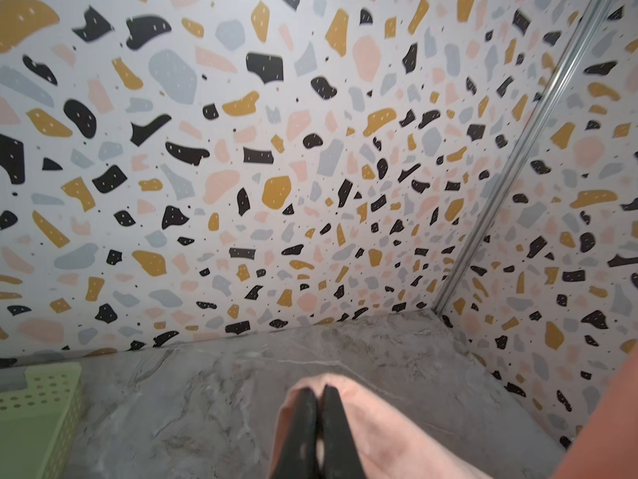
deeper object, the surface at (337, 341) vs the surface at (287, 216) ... The surface at (337, 341).
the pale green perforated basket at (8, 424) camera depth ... 38.5 cm.
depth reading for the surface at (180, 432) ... 42.7 cm.
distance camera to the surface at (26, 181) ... 36.5 cm.
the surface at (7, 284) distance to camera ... 41.0 cm.
